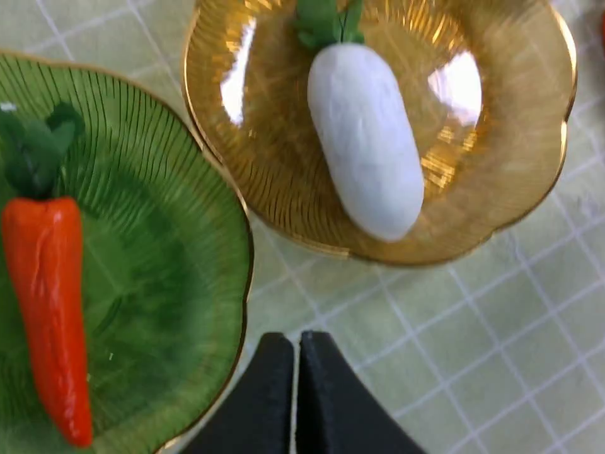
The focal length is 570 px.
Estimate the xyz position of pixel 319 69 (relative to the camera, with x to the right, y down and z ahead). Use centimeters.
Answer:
(1.0, -8.9, 32.1)

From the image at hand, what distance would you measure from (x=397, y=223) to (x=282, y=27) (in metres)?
0.147

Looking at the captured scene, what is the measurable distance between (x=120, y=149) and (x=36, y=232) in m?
0.069

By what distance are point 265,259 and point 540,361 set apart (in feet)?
0.654

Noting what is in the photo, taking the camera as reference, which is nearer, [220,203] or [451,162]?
[220,203]

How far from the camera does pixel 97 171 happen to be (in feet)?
1.086

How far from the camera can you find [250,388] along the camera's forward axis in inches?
3.56

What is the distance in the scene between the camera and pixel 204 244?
33.1 cm

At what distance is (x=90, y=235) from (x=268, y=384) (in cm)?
26.8

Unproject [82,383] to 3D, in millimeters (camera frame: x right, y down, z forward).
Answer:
(-117, 83, 301)

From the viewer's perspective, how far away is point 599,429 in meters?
0.392

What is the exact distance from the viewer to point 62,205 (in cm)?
29.6

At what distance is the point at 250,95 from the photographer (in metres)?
0.354

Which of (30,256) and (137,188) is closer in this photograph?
(30,256)

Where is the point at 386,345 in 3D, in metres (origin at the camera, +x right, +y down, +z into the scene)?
(0.053, 0.075, 0.363)

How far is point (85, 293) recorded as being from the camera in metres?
0.327

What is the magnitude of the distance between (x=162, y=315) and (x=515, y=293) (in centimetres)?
23.2

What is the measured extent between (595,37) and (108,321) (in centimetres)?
39.2

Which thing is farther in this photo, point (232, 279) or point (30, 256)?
point (232, 279)

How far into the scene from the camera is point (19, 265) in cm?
28.6

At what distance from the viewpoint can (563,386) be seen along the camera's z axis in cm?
39.0

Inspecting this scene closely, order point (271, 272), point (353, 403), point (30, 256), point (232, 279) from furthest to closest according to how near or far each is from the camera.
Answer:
point (271, 272) → point (232, 279) → point (30, 256) → point (353, 403)

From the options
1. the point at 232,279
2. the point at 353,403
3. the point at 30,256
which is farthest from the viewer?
the point at 232,279
